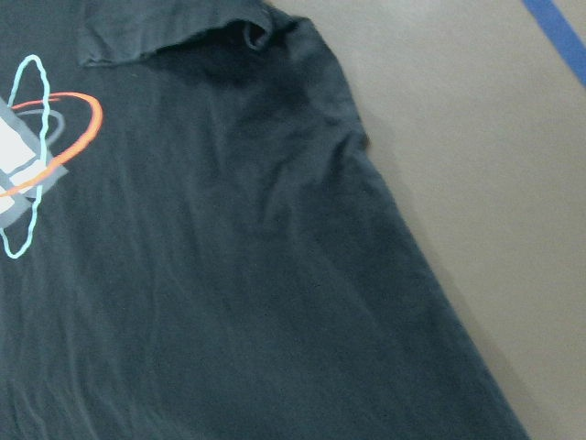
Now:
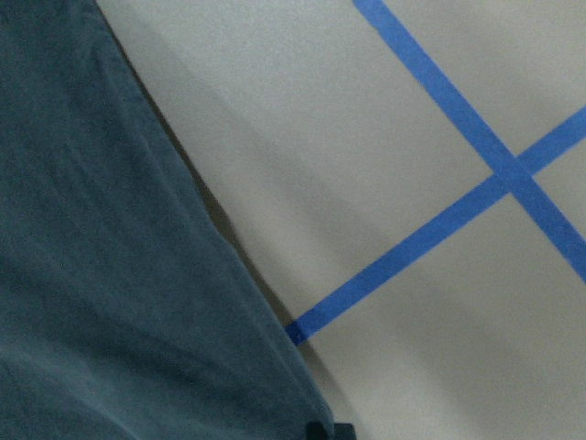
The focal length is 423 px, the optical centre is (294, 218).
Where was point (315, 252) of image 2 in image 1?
out of view
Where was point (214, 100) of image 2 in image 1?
[574, 408]
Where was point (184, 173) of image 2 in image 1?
out of view
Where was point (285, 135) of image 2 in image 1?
out of view
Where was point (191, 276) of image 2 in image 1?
out of view
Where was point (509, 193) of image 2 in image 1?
out of view
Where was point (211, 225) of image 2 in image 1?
out of view
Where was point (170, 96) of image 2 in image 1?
[519, 388]
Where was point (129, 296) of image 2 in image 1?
out of view
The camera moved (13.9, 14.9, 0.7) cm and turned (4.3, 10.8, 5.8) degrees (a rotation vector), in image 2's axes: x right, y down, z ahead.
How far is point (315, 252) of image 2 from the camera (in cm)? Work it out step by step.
Same point in image 1: out of view, so can't triangulate
Depth by eye ~ 19.1 cm
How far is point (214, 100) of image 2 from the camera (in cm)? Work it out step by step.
Same point in image 1: (574, 408)
Lens distortion: small
Corrected for the turn = (574, 408) rotated by (-4.3, -10.8, -5.8) degrees = (495, 402)
Shift in y = 402 - 100 = 302 px
Pixels from centre = 402 - 218 = 184 px
Depth = (focal length * move down - pixels from centre * move ahead) / shift = (423 * 14.9 - 184 * 0.7) / 302 = (6302.7 - 128.8) / 302 = 6173.9 / 302 = 20.4 cm
